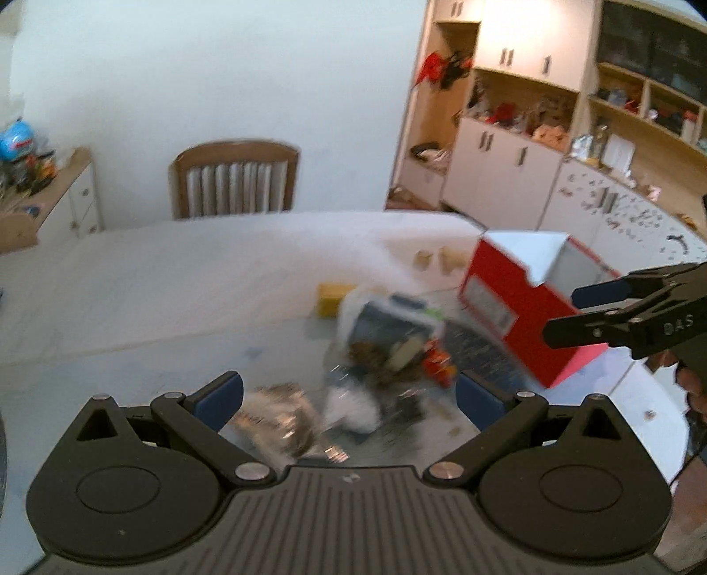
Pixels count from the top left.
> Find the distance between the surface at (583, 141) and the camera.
about 162.4 centimetres
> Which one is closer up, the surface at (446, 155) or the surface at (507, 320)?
the surface at (507, 320)
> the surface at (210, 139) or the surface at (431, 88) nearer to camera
the surface at (210, 139)
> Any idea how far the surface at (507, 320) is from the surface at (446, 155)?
about 273.2 centimetres
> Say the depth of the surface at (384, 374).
about 31.8 centimetres
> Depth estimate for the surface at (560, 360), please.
about 33.0 centimetres
